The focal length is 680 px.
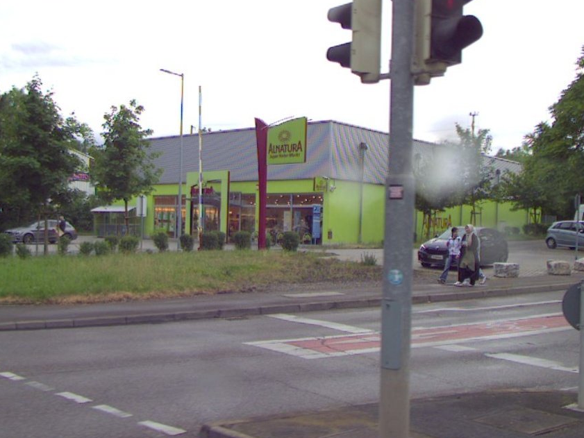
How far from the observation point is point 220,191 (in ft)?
150

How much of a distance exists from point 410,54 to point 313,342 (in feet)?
20.2

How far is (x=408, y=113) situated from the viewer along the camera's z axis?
4636 millimetres

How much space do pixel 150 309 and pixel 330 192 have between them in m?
31.1

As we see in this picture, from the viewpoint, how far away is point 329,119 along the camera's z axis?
141 feet

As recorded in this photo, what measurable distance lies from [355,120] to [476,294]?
93.5 feet

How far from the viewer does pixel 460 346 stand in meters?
10.2

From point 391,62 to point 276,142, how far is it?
22999 millimetres

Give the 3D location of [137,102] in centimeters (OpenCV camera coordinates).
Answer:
(-652, -471, 2826)

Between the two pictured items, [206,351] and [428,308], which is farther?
[428,308]

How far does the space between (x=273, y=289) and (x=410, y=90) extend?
11.9m

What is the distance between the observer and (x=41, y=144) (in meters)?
24.4

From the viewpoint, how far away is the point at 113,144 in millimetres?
27284

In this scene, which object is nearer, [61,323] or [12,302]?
[61,323]

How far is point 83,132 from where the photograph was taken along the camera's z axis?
2906cm

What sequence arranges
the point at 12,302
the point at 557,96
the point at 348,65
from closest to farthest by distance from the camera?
1. the point at 348,65
2. the point at 12,302
3. the point at 557,96

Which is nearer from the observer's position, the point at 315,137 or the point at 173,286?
the point at 173,286

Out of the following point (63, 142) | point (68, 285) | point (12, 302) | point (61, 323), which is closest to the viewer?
point (61, 323)

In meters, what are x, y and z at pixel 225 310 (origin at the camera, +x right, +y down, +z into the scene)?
(-1.38, 1.80, 13.81)

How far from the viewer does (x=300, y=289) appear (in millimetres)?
16405

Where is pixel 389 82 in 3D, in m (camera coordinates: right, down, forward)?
(0.64, -0.86, 4.63)

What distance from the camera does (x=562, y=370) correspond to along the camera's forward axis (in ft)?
27.6

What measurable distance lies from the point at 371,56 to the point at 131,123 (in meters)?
25.4
